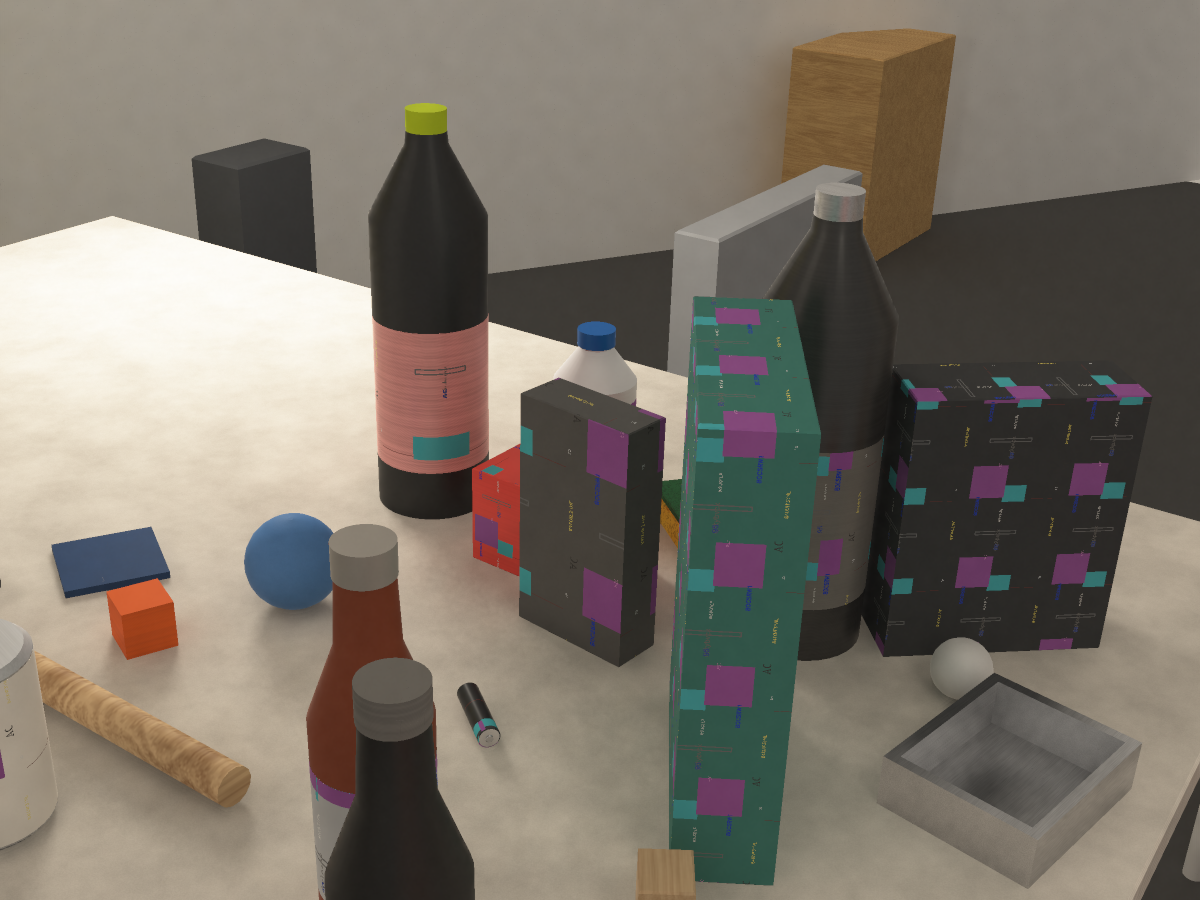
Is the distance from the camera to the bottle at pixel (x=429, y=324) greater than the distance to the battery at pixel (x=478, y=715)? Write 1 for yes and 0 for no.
1

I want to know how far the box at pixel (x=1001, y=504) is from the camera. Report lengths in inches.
roughly 37.1 inches

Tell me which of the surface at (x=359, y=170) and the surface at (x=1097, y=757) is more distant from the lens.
the surface at (x=359, y=170)

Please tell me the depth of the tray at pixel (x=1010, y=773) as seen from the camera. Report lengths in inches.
roughly 34.3 inches

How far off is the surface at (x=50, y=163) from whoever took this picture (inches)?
roughly 127.8 inches

